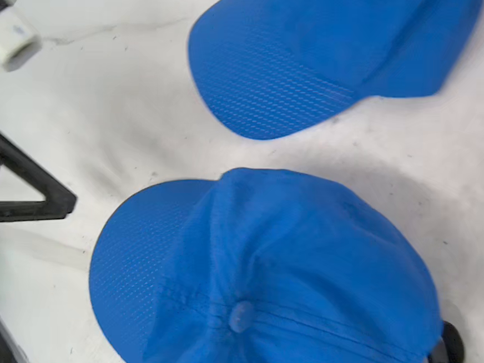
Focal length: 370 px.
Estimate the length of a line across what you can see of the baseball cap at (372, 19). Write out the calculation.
Actual size ≈ 23.5 cm
Endpoints: (197, 19), (476, 19)
Apparent size = 476 − 197 = 279 px
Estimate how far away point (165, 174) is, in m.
0.360
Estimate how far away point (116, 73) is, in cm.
41.4
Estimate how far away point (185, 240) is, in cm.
20.3
